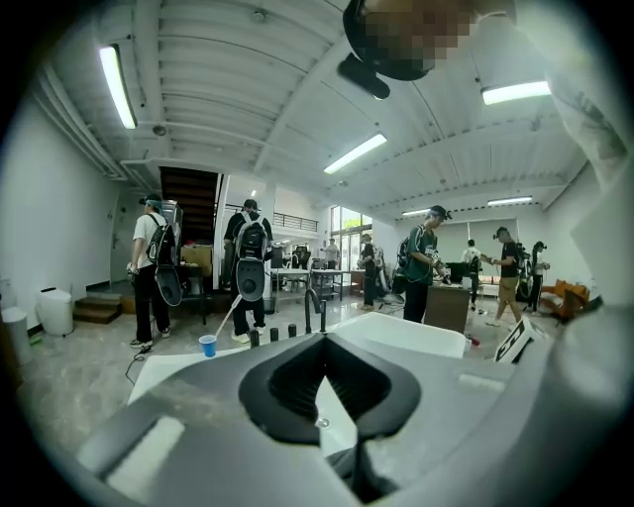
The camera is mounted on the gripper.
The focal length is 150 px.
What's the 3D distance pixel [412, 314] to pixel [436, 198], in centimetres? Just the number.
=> 317
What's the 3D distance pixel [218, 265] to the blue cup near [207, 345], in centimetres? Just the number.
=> 260
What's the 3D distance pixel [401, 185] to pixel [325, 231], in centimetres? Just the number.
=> 327
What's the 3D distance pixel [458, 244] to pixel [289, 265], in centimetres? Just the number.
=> 517
